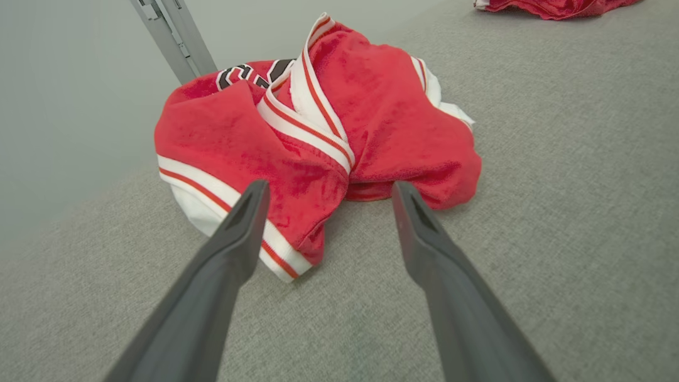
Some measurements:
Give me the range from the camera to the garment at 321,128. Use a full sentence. The garment at 321,128 sits 19.7 centimetres from the camera.
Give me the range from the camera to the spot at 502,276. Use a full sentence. The spot at 502,276 sits 16.7 centimetres from the camera.
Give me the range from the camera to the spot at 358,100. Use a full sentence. The spot at 358,100 sits 23.0 centimetres from the camera.
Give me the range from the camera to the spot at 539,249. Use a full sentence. The spot at 539,249 sits 17.3 centimetres from the camera.
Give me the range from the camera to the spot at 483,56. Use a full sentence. The spot at 483,56 sits 32.1 centimetres from the camera.
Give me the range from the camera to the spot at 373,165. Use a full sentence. The spot at 373,165 sits 19.6 centimetres from the camera.
